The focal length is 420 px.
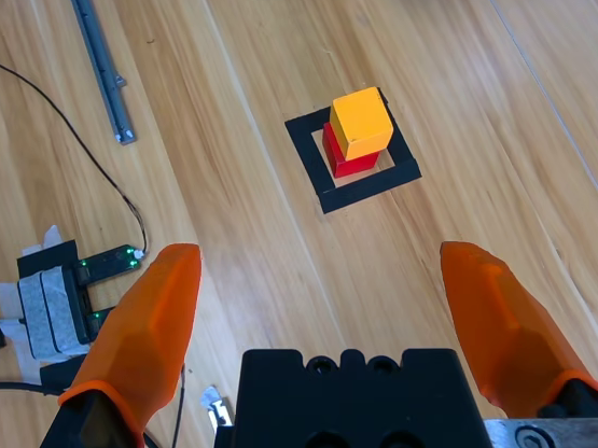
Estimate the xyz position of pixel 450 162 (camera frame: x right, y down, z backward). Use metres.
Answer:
(0.148, -0.060, -0.411)

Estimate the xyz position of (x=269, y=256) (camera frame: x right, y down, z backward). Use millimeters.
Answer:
(-27, 31, -393)

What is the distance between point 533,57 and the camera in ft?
1.426

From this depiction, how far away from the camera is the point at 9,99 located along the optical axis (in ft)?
1.417

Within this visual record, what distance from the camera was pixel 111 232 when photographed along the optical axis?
400 millimetres

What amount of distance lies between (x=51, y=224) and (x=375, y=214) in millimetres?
309

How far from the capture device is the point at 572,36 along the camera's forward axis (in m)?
0.439

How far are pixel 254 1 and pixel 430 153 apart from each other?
0.808ft

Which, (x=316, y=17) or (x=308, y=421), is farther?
(x=316, y=17)

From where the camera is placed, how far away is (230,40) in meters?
0.443

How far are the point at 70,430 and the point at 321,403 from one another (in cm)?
4.6

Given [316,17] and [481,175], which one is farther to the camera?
[316,17]

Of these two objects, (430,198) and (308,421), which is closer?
(308,421)

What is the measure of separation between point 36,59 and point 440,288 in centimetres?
46.6

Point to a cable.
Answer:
[83,145]

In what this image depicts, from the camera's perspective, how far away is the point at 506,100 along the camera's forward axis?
424 mm

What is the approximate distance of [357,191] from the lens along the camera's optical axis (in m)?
0.406

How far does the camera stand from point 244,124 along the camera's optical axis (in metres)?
0.422
